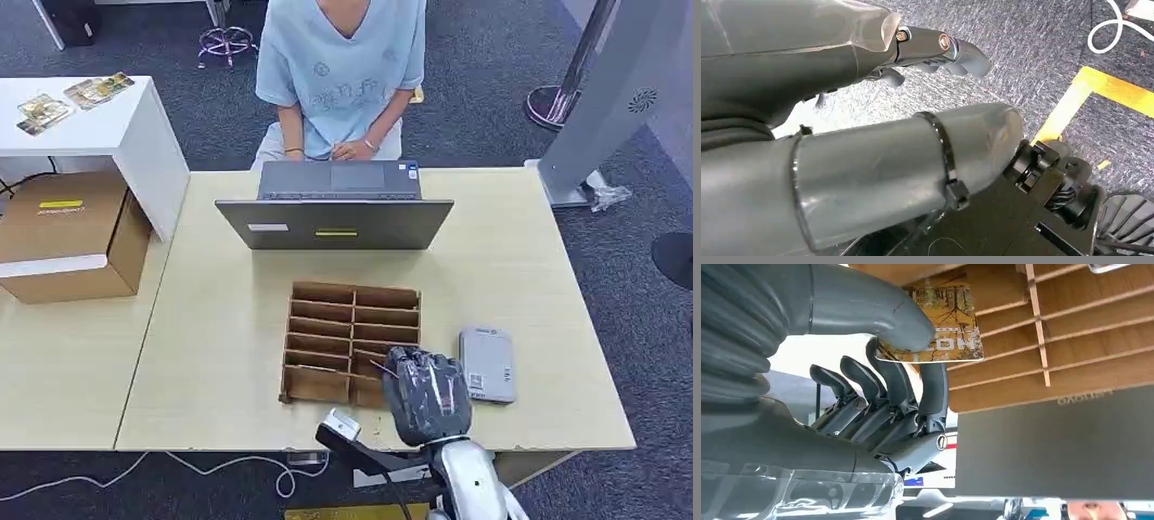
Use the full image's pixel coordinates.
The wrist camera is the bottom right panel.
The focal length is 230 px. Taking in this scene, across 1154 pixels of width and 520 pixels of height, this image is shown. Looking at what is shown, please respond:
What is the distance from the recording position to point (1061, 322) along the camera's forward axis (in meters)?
0.163

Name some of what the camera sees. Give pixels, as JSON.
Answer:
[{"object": "card", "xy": [944, 323]}]
